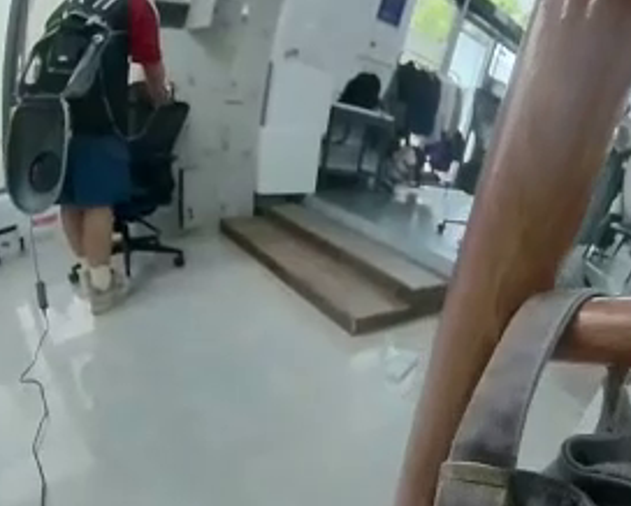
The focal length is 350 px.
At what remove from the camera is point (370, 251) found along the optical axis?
2.32 metres

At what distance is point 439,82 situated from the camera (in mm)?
3838

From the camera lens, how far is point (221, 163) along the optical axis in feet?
9.83

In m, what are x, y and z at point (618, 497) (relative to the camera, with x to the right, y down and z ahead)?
(0.089, 0.074, 0.061)

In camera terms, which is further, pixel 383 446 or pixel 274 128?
pixel 274 128

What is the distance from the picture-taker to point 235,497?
2.848 feet

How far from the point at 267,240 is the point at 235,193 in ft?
2.25

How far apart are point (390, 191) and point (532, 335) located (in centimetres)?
412.2

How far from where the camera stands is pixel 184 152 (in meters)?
2.81

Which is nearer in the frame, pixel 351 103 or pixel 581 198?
pixel 581 198

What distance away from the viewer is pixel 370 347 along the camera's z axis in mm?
1584

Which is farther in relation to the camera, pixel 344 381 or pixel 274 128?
pixel 274 128

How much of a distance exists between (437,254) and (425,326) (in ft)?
1.95

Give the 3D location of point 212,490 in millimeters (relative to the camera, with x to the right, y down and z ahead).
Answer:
(-342, 619, 893)

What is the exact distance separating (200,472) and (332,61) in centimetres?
342.1

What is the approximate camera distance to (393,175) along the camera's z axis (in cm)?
405.2

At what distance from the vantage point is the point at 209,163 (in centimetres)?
294.4

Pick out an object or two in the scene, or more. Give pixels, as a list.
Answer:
- backpack [75, 47]
